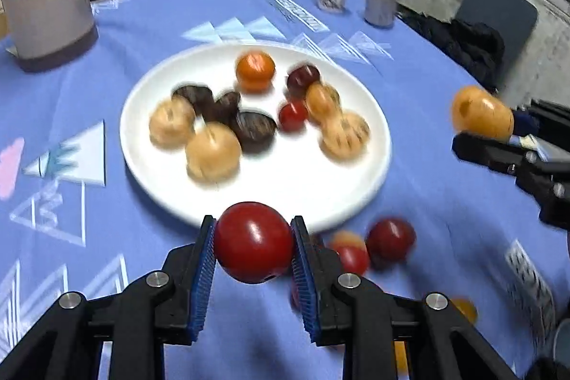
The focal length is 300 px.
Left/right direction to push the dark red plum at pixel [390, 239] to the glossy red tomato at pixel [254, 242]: left.
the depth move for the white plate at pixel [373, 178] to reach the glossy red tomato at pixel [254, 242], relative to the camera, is closer
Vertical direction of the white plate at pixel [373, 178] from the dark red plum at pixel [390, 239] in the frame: up
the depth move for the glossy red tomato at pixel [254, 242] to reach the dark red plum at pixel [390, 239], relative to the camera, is farther
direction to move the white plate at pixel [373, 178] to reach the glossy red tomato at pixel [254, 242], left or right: left
